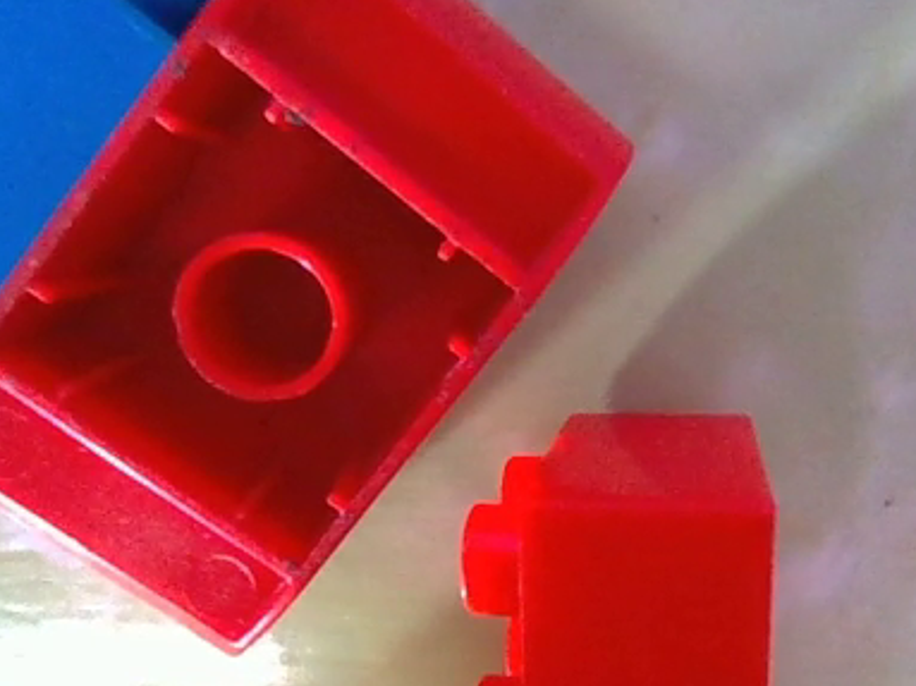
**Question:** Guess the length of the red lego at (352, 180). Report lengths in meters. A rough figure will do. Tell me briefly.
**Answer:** around 0.06 meters

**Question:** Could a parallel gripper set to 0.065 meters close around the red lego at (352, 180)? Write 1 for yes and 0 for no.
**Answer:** 1

